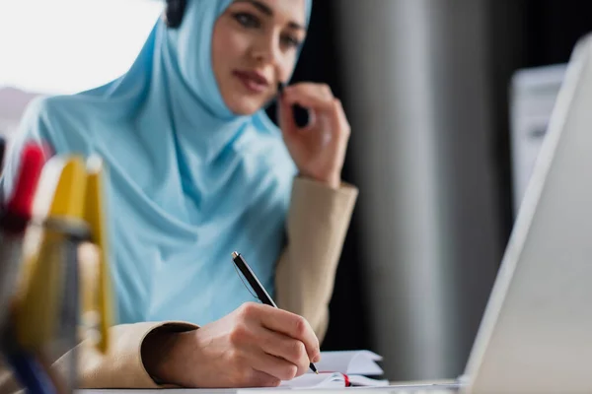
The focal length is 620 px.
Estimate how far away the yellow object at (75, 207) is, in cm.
37.0
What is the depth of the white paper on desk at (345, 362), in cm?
93.4
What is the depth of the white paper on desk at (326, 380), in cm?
75.4
